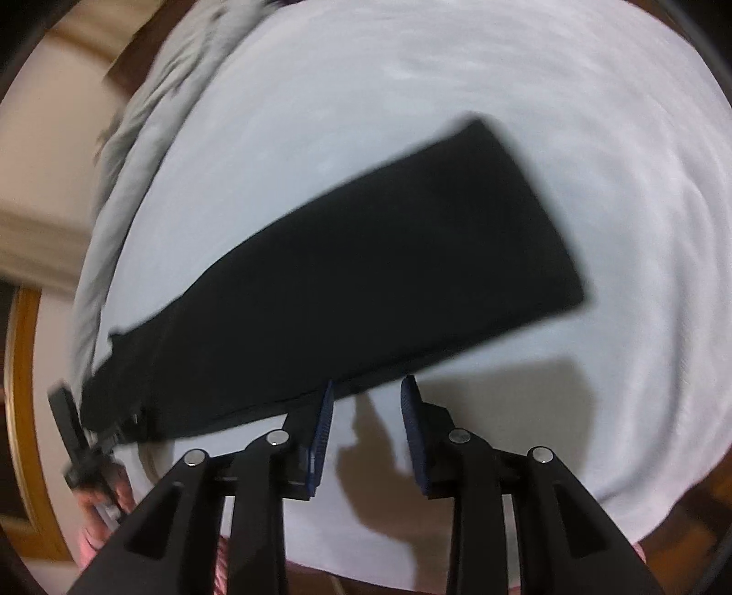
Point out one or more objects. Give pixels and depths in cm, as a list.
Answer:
- sheet (503, 389): 11.5 cm
- pants (366, 274): 15.6 cm

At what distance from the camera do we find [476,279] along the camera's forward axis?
4.96 inches

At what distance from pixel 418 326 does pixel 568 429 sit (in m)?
0.090

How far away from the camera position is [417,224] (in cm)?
14.6

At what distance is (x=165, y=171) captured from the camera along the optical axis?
561 mm

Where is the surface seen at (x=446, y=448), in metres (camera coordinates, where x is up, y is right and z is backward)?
(-0.040, 0.024, -0.072)

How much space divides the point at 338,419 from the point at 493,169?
0.561ft

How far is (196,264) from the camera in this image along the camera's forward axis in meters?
0.303

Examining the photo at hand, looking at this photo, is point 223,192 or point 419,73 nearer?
point 419,73

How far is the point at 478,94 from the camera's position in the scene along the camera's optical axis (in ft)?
0.494

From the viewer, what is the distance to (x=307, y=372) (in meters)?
0.163

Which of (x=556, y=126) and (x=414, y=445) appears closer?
(x=414, y=445)

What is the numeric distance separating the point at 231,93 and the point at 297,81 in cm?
33.3

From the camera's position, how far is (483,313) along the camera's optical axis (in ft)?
0.403

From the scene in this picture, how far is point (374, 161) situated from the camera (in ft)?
0.617

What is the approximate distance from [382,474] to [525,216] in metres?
0.156

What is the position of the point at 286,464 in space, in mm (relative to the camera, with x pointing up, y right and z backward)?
(-44, -22, -70)

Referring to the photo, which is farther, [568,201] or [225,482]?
[568,201]
